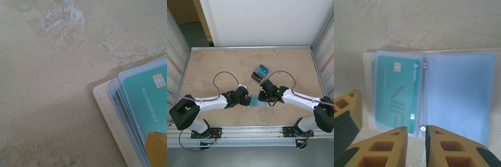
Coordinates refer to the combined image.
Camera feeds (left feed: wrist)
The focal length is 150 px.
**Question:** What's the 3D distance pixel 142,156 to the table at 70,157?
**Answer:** About 2.2 inches

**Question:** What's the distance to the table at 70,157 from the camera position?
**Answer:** About 4.7 inches

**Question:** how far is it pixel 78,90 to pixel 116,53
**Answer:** About 1.9 inches

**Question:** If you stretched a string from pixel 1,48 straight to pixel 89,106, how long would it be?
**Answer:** About 3.8 inches

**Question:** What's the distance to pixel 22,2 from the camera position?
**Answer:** About 5.5 inches

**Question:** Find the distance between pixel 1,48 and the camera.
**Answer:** About 5.1 inches

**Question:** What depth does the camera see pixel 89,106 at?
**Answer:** About 5.0 inches

